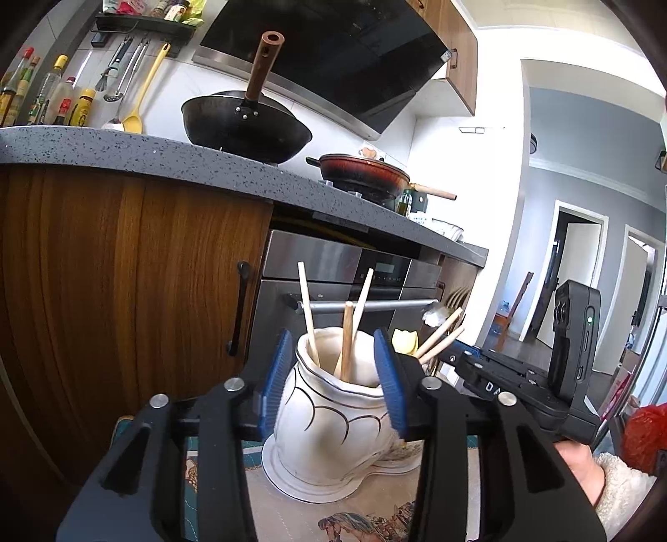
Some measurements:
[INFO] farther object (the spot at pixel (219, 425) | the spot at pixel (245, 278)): The spot at pixel (245, 278).
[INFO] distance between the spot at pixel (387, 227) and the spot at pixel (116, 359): 0.528 m.
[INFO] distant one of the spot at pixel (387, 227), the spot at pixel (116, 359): The spot at pixel (387, 227).
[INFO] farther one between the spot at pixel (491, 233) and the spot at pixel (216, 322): The spot at pixel (491, 233).
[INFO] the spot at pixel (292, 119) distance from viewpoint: 0.495 m.
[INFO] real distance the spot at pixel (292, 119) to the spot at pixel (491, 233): 0.992 m.
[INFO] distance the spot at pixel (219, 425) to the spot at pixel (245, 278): 0.300 m.
